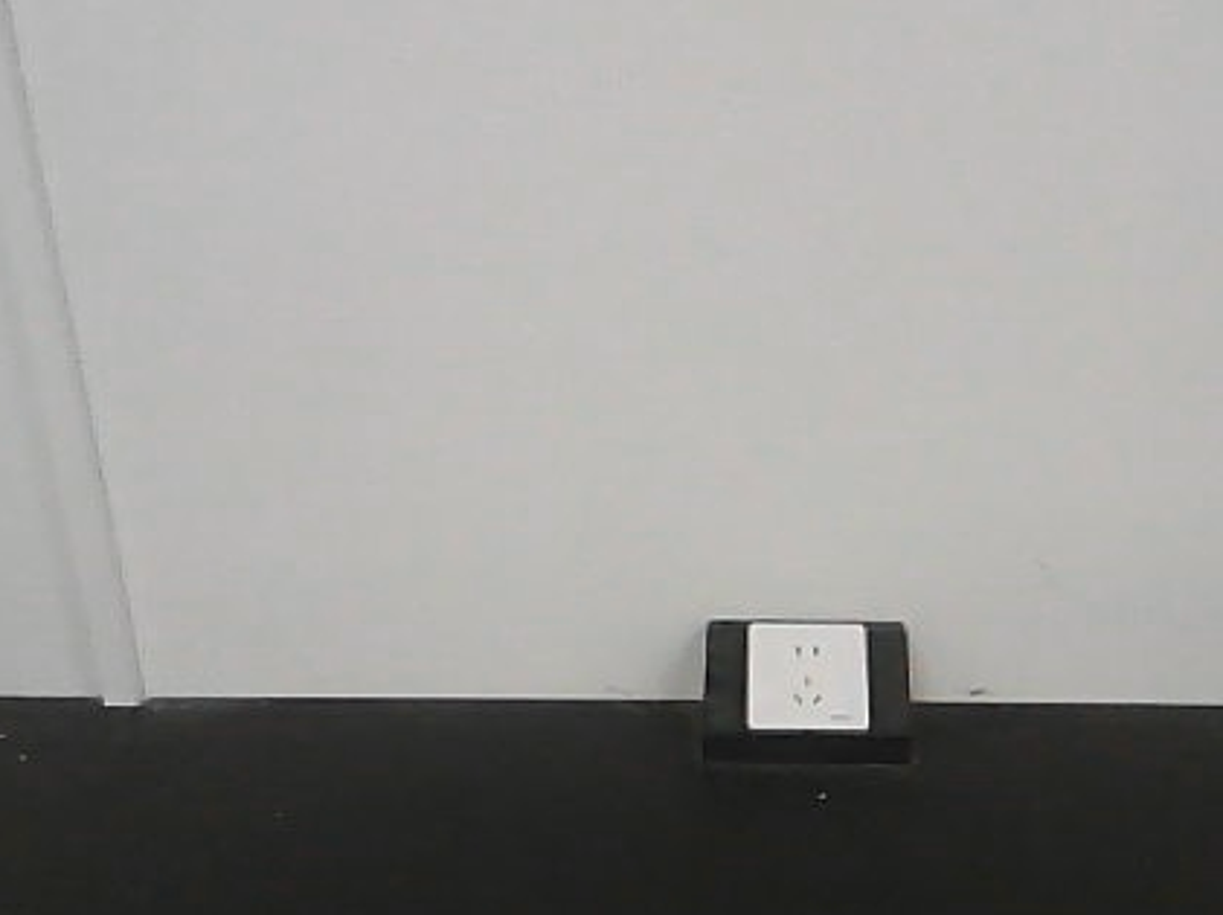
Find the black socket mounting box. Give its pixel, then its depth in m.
(890, 739), 0.991 m
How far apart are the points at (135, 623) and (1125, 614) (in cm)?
73.2
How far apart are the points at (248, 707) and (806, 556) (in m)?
0.437
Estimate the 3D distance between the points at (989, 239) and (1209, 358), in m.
0.175
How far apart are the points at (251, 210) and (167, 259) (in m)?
0.071
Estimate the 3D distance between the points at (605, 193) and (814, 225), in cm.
13.7
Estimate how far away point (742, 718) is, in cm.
99.5
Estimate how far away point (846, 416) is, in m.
0.988
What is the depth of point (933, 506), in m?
1.013
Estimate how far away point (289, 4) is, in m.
0.883
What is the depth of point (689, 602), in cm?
105.3
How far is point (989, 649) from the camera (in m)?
1.060
